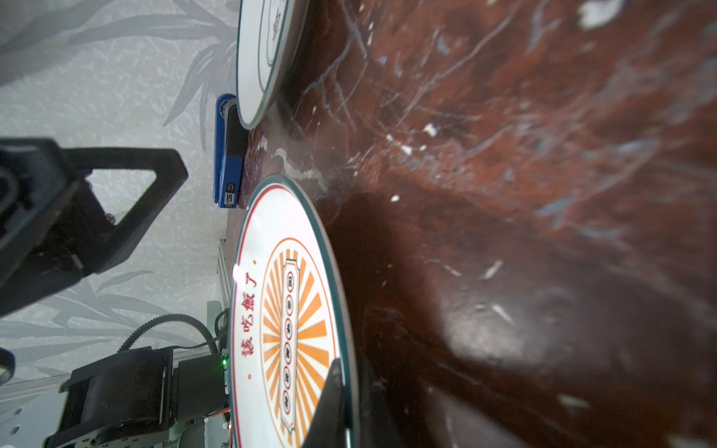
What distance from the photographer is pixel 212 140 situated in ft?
1.671

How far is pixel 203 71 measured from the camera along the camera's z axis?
466mm

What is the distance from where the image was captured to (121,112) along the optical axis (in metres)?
0.432

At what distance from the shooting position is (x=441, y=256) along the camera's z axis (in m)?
0.079

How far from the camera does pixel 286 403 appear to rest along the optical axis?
0.155 meters

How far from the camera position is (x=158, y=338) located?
2.010 ft

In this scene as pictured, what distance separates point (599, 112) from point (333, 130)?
11.2 centimetres

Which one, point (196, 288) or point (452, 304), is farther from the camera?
point (196, 288)

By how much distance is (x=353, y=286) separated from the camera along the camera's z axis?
0.120 m

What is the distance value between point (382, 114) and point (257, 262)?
0.151m

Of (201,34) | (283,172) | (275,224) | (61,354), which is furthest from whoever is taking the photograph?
(61,354)

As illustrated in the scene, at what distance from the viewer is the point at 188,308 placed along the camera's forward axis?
59.6 cm

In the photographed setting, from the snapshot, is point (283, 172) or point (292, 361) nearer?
point (292, 361)

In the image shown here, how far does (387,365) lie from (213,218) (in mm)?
562

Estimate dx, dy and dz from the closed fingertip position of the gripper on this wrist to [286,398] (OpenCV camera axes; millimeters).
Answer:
(-38, 50, 63)

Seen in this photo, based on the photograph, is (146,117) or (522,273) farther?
(146,117)

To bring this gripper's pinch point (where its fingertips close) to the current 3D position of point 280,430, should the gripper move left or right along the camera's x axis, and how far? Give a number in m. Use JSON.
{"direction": "left", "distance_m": 0.042}

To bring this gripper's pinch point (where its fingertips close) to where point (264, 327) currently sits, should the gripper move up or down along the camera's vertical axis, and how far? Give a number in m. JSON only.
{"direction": "down", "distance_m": 0.024}

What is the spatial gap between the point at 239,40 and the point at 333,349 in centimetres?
32.0

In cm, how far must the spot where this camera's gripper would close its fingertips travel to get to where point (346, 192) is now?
7.4

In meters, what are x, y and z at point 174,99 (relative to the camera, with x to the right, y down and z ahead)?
(-0.318, -0.217, 0.460)

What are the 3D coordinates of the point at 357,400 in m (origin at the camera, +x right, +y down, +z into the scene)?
(0.003, 0.048, 0.074)

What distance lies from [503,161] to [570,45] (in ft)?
0.081

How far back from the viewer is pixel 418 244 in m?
0.087

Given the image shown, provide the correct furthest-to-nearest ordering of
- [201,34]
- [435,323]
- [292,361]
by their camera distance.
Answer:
[201,34] → [292,361] → [435,323]

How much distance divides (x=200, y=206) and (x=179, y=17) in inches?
12.32

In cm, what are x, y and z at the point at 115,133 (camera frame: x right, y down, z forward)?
(-40.4, -15.2, 43.7)
